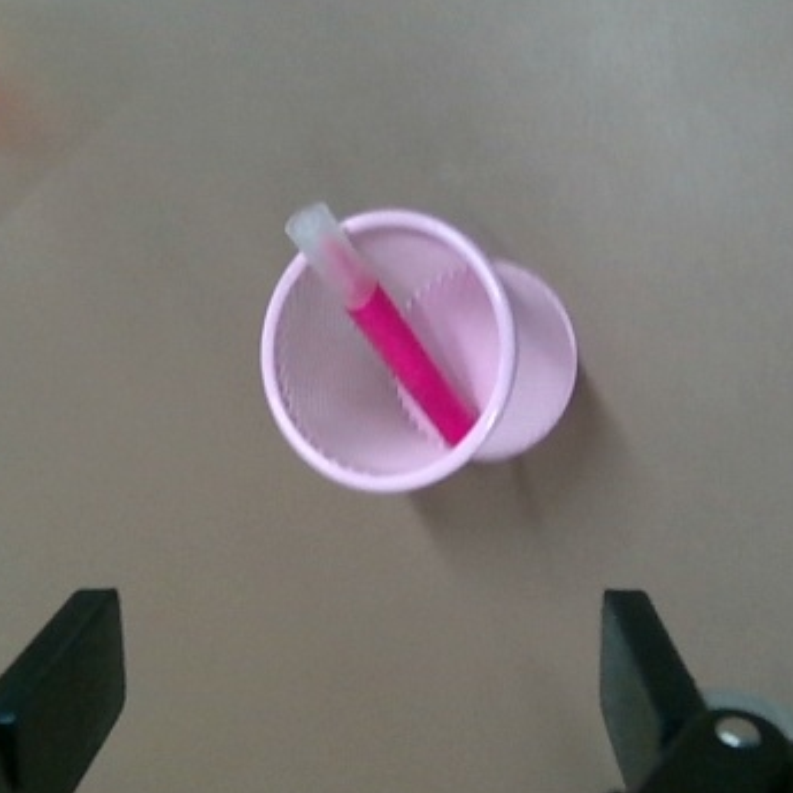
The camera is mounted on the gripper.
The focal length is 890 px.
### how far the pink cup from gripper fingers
About 0.154 m

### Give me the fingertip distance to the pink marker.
About 0.151 m

